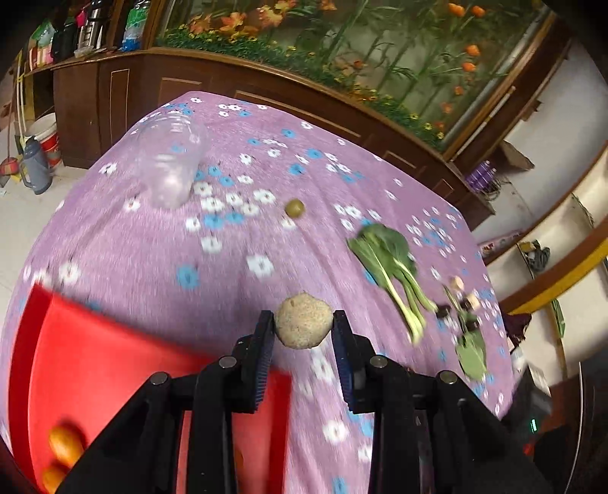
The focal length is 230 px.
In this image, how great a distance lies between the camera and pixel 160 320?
0.165m

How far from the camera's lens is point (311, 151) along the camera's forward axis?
401 millimetres

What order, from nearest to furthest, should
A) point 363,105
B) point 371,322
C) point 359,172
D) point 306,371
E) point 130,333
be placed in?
point 130,333 → point 306,371 → point 371,322 → point 359,172 → point 363,105

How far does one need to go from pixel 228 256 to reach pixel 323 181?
0.217 m

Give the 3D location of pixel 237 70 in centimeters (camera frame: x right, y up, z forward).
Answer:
(-29.6, 84.0, 77.5)

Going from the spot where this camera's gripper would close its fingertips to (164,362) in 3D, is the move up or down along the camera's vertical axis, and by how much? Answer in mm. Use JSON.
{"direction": "down", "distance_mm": 49}

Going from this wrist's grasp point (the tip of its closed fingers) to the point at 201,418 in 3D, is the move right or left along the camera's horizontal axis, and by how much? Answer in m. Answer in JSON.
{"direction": "left", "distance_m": 0.027}

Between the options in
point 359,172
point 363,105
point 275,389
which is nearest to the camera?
point 275,389

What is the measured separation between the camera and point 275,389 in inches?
6.74

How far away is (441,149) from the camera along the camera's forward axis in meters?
1.142

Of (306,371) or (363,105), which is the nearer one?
(306,371)

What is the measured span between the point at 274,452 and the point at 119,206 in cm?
27.9

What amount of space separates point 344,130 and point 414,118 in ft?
1.426

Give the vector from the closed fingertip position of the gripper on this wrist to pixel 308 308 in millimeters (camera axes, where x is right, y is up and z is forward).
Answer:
(3, 9, -18)

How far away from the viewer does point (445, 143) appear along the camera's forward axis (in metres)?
1.110

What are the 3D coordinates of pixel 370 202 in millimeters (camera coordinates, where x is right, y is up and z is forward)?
(120, 96, 398)

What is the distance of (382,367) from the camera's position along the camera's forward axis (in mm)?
71

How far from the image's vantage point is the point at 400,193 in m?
0.480

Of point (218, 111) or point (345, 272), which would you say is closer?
point (345, 272)

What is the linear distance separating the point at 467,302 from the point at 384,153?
106.7 cm

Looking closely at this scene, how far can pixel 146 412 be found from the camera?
4.7 cm

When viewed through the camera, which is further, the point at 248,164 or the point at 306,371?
the point at 248,164

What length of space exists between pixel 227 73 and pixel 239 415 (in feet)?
3.899

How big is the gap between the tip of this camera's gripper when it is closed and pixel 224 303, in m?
0.098

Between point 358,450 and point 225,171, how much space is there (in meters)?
0.364

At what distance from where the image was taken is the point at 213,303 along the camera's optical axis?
194mm

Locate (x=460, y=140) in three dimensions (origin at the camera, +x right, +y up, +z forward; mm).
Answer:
(946, 698, 1044)
